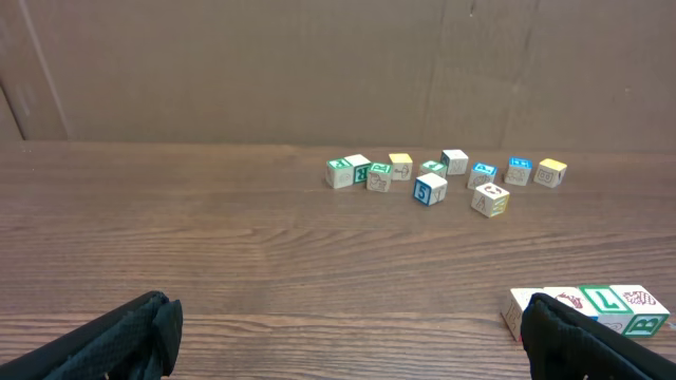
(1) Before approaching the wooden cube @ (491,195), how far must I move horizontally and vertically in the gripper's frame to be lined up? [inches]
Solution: right 7.5, down 4.8
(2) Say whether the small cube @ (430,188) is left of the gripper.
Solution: Nope
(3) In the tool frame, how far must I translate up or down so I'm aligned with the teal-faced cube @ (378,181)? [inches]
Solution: down 5.0
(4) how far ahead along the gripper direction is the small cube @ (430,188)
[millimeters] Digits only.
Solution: 332
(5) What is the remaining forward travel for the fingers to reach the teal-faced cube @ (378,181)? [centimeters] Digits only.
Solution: 36.7
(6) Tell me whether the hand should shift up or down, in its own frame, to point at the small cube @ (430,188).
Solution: down
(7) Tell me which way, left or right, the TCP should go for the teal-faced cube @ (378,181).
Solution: right
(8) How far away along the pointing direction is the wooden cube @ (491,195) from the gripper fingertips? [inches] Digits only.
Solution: 12.3
